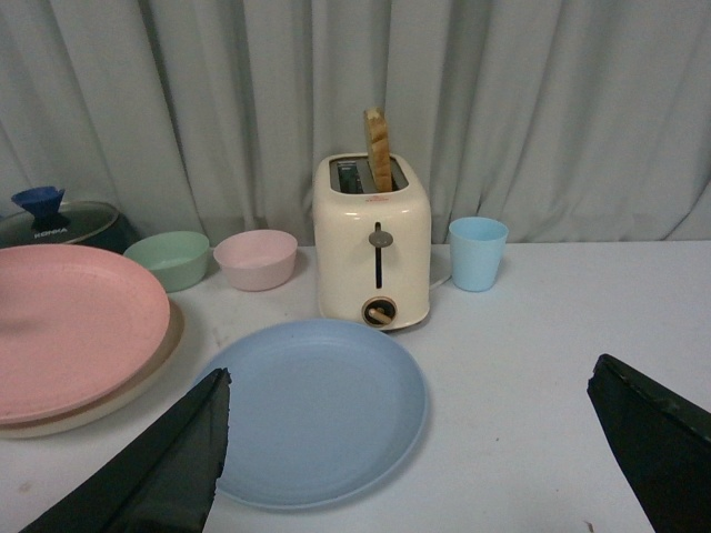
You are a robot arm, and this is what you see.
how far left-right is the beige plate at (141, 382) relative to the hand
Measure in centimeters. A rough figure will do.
left: 21

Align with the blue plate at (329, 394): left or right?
left

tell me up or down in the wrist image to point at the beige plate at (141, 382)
down

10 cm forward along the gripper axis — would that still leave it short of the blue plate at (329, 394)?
Yes.

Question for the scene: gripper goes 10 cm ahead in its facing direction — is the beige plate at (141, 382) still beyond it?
Yes.

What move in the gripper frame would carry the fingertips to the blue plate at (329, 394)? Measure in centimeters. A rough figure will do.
left: 4 / down: 26 / forward: 24

